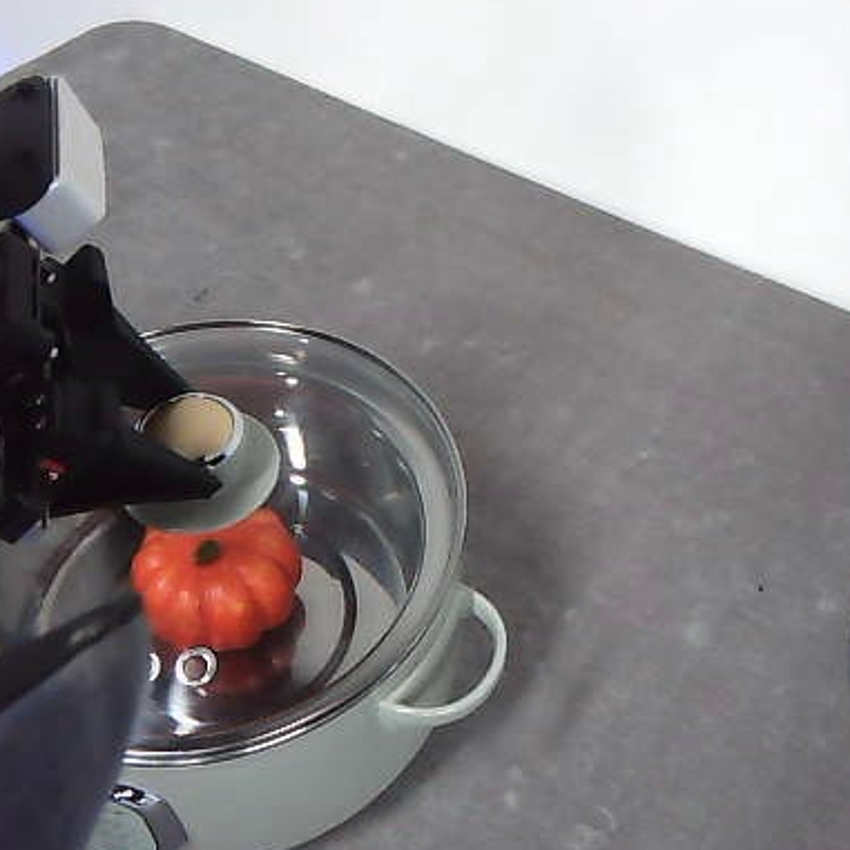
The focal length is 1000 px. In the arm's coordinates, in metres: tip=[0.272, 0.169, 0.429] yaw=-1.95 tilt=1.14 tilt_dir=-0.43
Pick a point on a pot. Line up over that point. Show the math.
Pot: at (311, 777)
Going straight down, the gripper lands: below the picture
Offset right in the picture ≈ -0.043 m
Offset up in the picture ≈ 0.118 m
Picture right, in the arm's axes = (cos(yaw), sin(yaw)) = (cos(-1.95), sin(-1.95)) = (-0.370, -0.929)
Picture up, in the arm's axes = (-sin(yaw), cos(yaw)) = (0.929, -0.370)
Move = offset right · picture right + offset up · picture up = -0.043 · (-0.370, -0.929) + 0.118 · (0.929, -0.370) = (0.126, -0.004) m
Target = tip + move = (0.272, 0.169) + (0.126, -0.004) = (0.398, 0.165) m
Length of the move = √(0.126² + (-0.004)²) = 0.126 m
Lined up to begin with (within 0.02 m)? 0.126 ≥ 0.02, so no
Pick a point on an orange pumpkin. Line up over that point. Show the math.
Orange pumpkin: at (221, 585)
Going straight down, the gripper lands: below the picture
Offset right in the picture ≈ -0.096 m
Offset up in the picture ≈ 0.204 m
Picture right, in the arm's axes = (cos(yaw), sin(yaw)) = (cos(-1.95), sin(-1.95)) = (-0.370, -0.929)
Picture up, in the arm's axes = (-sin(yaw), cos(yaw)) = (0.929, -0.370)
Move = offset right · picture right + offset up · picture up = -0.096 · (-0.370, -0.929) + 0.204 · (0.929, -0.370) = (0.225, 0.014) m
Target = tip + move = (0.272, 0.169) + (0.225, 0.014) = (0.497, 0.183) m
Length of the move = √(0.225² + 0.014²) = 0.225 m
Lined up to begin with (within 0.02 m)? 0.225 ≥ 0.02, so no
